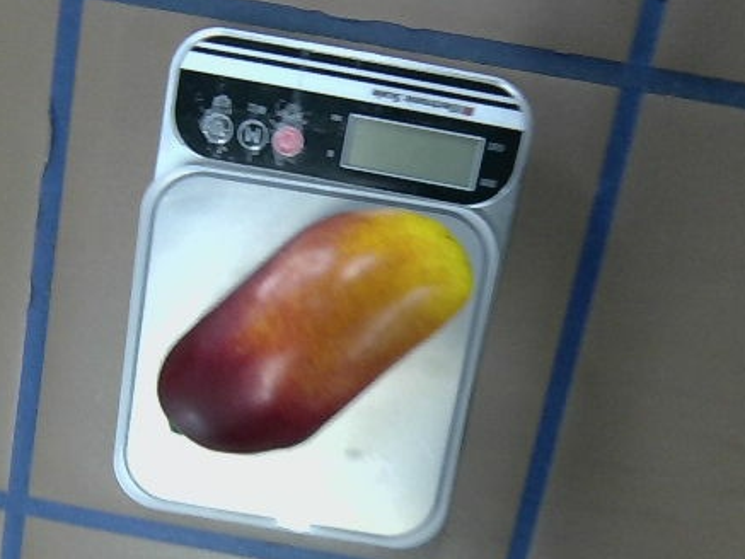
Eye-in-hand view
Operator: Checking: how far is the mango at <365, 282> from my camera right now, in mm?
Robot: About 287 mm from the camera.
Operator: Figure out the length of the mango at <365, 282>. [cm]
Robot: Around 12.5 cm long.
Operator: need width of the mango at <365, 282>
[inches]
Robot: The mango at <365, 282>: about 2.4 in.
